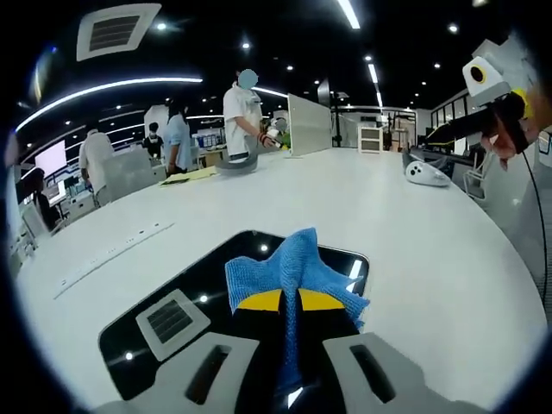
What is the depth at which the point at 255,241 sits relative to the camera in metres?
0.206

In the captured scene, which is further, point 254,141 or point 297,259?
point 254,141

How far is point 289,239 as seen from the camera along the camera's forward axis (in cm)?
15.3

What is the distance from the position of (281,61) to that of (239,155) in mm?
3776

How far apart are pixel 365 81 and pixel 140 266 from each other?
20.087 feet

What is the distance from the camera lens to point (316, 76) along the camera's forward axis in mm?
4165

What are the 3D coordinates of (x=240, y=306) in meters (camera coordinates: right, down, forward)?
(-0.023, 0.048, 0.081)

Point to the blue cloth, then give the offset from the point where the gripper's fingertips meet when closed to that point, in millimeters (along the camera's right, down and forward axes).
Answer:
(293,276), offset (8, -4, 1)

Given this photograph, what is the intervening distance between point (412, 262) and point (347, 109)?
667.1 centimetres

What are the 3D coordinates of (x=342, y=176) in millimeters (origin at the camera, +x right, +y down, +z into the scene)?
(161, -100, 497)

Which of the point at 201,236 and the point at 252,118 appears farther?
the point at 252,118

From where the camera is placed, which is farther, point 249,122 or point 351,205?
point 249,122

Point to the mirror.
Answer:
(216, 297)

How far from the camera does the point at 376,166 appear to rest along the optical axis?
0.630 m

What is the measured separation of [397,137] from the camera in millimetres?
4738

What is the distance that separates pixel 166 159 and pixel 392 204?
220.0cm

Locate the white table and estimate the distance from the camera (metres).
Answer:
[414, 224], 0.216 metres

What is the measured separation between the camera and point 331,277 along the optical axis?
13.6cm

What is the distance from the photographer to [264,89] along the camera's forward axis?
15.250 feet

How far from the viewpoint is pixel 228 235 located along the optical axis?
9.12 inches
